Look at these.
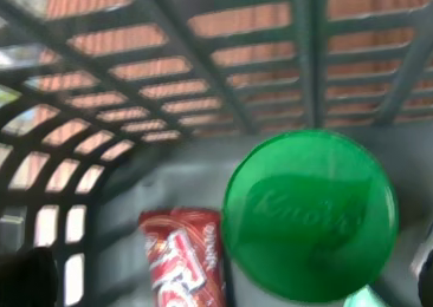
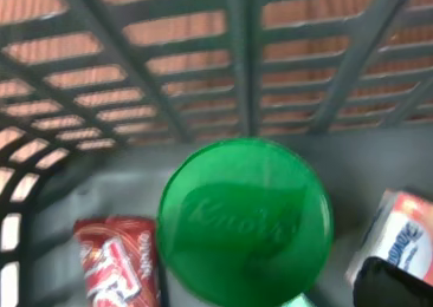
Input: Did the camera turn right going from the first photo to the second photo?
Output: yes
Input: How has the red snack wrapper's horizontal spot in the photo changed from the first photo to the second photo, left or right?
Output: left
